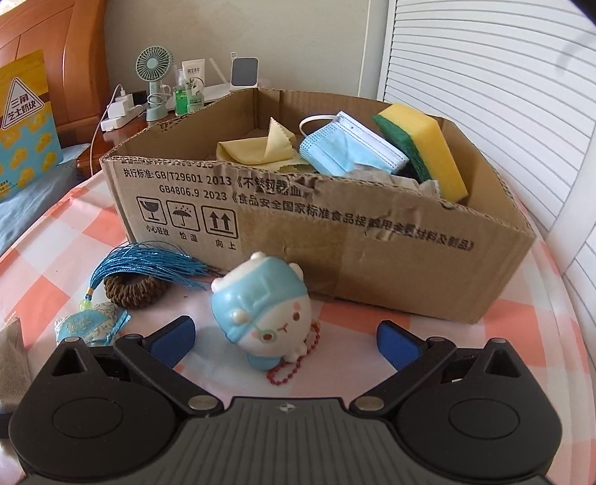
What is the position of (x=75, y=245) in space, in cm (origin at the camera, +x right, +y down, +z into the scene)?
(-19.6, 0.0, 19.2)

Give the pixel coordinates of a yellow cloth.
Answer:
(255,147)

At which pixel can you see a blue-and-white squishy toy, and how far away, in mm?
[264,306], 115 mm

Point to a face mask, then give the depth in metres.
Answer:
[346, 147], 0.222 metres

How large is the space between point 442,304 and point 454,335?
2.6 cm

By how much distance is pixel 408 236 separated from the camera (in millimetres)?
123

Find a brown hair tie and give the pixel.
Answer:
(134, 291)

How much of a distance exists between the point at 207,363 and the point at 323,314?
71mm

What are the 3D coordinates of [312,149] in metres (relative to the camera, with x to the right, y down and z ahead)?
(0.012, -0.078, 0.230)

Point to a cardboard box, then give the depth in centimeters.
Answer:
[334, 231], 13.3 centimeters

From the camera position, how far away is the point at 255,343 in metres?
0.117

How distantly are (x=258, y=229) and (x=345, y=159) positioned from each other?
111 millimetres

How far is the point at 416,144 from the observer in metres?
0.176

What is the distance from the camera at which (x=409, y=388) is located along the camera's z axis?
2.36 inches

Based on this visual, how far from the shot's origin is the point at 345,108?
1.035ft

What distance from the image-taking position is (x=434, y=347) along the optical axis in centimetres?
8.7

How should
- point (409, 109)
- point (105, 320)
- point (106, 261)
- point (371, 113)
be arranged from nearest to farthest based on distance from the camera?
1. point (105, 320)
2. point (106, 261)
3. point (409, 109)
4. point (371, 113)

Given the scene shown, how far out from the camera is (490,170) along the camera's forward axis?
16.4 centimetres

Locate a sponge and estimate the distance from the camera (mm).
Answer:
[429,147], 176 mm

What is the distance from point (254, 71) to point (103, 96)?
17.92 inches

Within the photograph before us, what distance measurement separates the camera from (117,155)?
0.501ft

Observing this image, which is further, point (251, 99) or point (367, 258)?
point (251, 99)

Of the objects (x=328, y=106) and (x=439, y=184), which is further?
(x=328, y=106)
